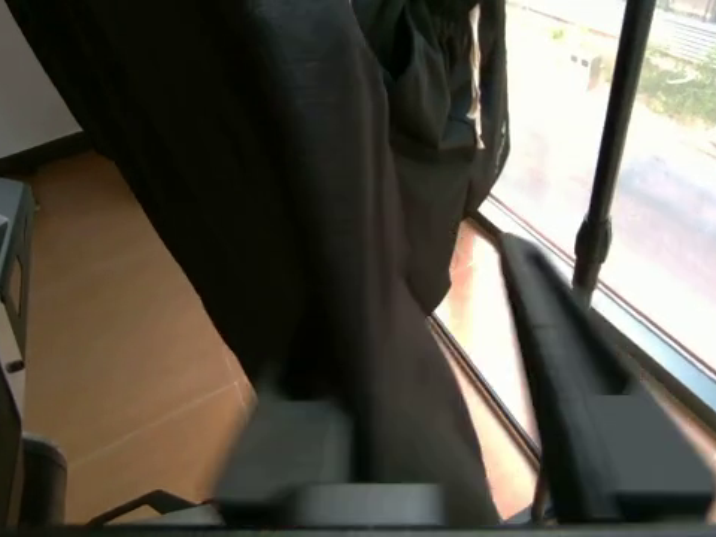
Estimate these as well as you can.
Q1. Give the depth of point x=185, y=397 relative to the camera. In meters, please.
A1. 1.34

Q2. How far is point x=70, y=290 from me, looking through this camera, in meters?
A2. 1.74

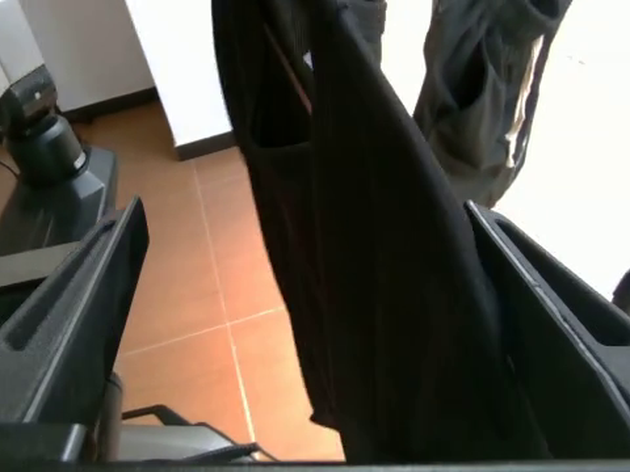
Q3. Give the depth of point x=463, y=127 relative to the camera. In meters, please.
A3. 0.44

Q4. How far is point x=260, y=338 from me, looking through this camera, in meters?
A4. 1.37

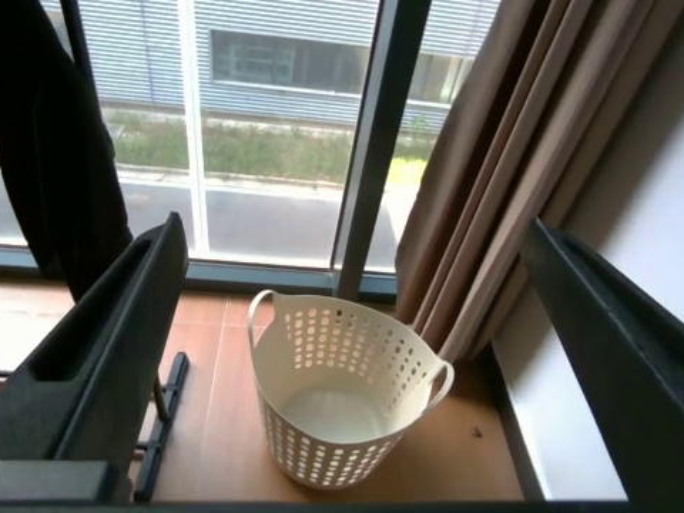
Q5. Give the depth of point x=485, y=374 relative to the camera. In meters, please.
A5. 1.41

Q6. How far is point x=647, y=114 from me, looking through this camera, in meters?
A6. 0.85

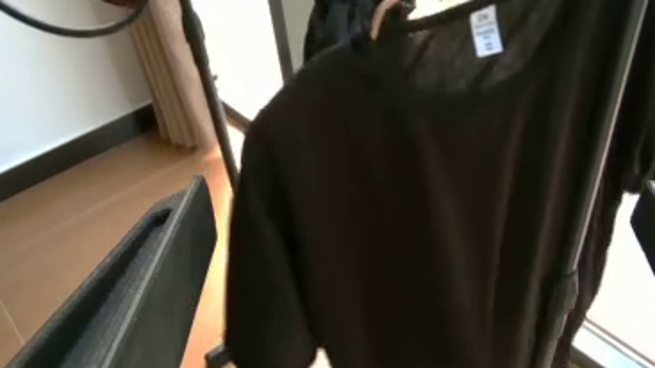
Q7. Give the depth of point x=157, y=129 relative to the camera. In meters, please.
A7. 2.26

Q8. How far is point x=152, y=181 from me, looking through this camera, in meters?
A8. 1.99

